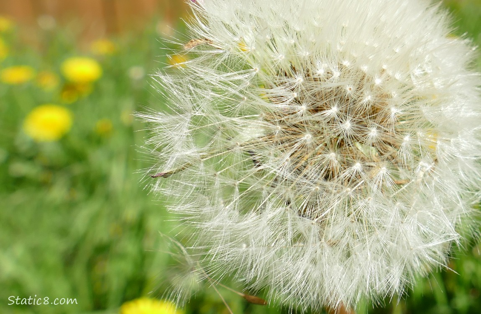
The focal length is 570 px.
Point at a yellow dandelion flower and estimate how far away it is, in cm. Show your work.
Pixel: (47, 122)
Opposite edges: (23, 128), (71, 117)
Size in the image = √((71 − 23)² + (128 − 117)²) = 49 px
Real size ≈ 3.6 cm
Distance = focal length × real size ÷ size in the image = 570 × 3.6 ÷ 49 = 41.9 cm
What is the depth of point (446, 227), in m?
0.252
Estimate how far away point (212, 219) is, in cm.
25.0
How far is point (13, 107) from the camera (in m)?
0.458
